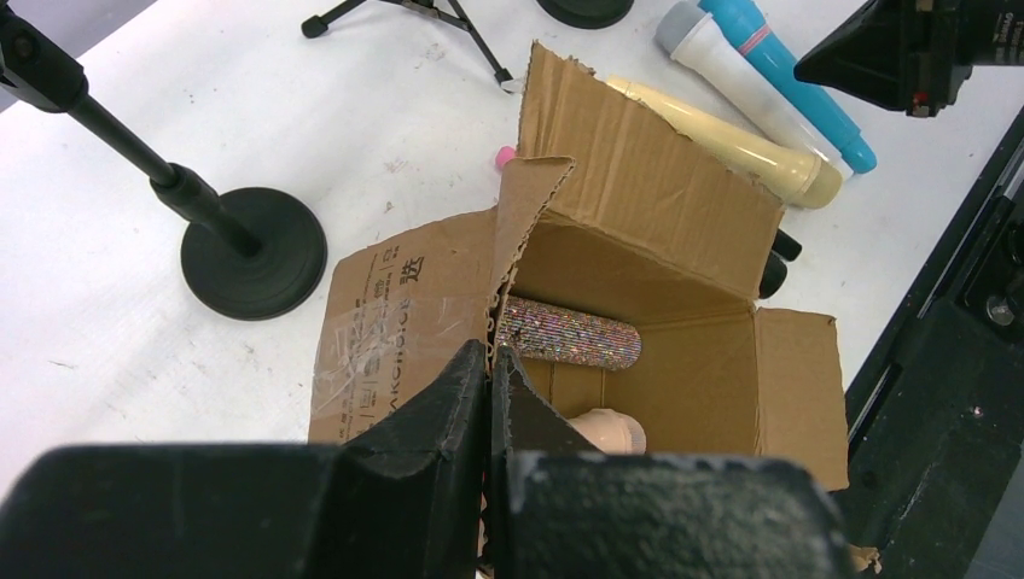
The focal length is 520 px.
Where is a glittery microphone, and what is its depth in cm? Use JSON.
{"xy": [556, 334], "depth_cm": 35.5}
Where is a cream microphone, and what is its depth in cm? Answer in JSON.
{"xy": [795, 174], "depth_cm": 46.6}
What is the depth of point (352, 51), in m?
0.476
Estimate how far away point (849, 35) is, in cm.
31.8
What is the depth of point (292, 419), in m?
0.405
